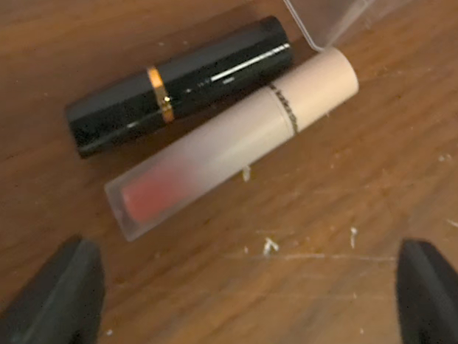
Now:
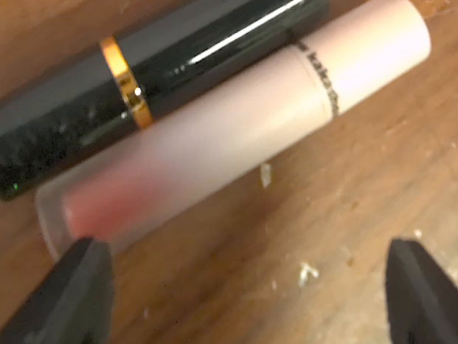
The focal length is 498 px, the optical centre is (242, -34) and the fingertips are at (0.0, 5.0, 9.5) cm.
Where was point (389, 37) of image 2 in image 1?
[329, 81]
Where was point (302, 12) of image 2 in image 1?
[272, 61]
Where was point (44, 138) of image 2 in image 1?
[109, 119]
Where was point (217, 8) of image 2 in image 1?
[218, 53]
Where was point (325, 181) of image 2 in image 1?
[288, 183]
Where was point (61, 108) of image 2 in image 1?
[120, 103]
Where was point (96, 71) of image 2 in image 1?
[142, 84]
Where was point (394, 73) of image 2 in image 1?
[332, 106]
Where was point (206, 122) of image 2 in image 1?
[210, 135]
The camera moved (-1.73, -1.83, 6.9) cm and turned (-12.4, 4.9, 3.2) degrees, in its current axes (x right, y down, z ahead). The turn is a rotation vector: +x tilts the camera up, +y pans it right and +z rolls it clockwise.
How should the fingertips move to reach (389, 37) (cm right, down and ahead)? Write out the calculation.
Same point in image 1: (329, 81)
Lens distortion: small
With the camera's turn undone = (329, 81) rotated by (12.4, -4.9, -3.2) degrees = (287, -33)
Parallax in x = 287 - 389 = -102 px
Pixels from centre = 287 - 242 = 45 px
Depth = (focal length * move right - pixels from centre * move ahead) / parallax = (498 * (-1.73) - 45 * 6.9) / (-102) = (-861.54 - 310.5) / (-102) = -1172.04 / (-102) = 11.5 cm
Right of the camera = (x - centre x) * depth / focal length = (389 - 242) * 11.5 / 498 = 3.4 cm
Down from the camera = (y - centre y) * depth / focal length = (37 - (-34)) * 11.5 / 498 = 1.6 cm
Offset = (right, down, depth) - fingertips = (3.4, 1.6, 11.5) - (0.0, 5.0, 9.5) = (3.4, -3.4, 2.0) cm
Would closing now pinch that exact spot? no
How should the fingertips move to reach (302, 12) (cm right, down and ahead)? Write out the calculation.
Same point in image 1: (272, 61)
Lens distortion: small
With the camera's turn undone = (272, 61) rotated by (12.4, -4.9, -3.2) degrees = (231, -49)
Parallax in x = 231 - 302 = -71 px
Pixels from centre = 231 - 242 = -11 px
Depth = (focal length * move right - pixels from centre * move ahead) / parallax = (498 * (-1.73) - (-11) * 6.9) / (-71) = (-861.54 - (-75.9)) / (-71) = -785.64 / (-71) = 11.1 cm
Right of the camera = (x - centre x) * depth / focal length = (302 - 242) * 11.1 / 498 = 1.3 cm
Down from the camera = (y - centre y) * depth / focal length = (12 - (-34)) * 11.1 / 498 = 1.0 cm
Offset = (right, down, depth) - fingertips = (1.3, 1.0, 11.1) - (0.0, 5.0, 9.5) = (1.3, -4.0, 1.6) cm
Would closing now pinch that exact spot? no
